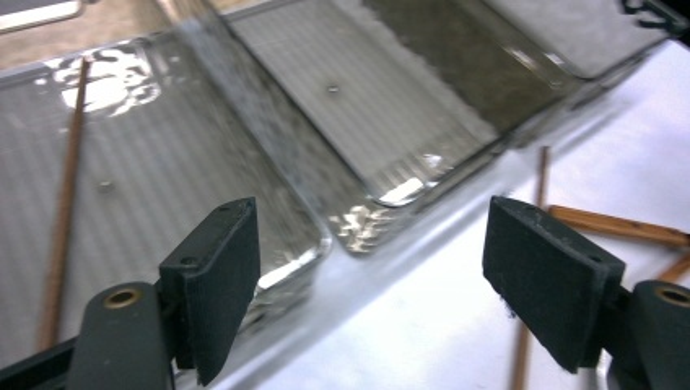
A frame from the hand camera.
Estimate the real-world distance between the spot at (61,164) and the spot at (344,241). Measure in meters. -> 0.191m
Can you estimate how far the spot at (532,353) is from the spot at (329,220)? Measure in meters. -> 0.149m
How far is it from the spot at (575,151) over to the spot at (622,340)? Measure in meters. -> 0.291m
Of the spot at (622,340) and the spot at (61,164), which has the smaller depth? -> the spot at (622,340)
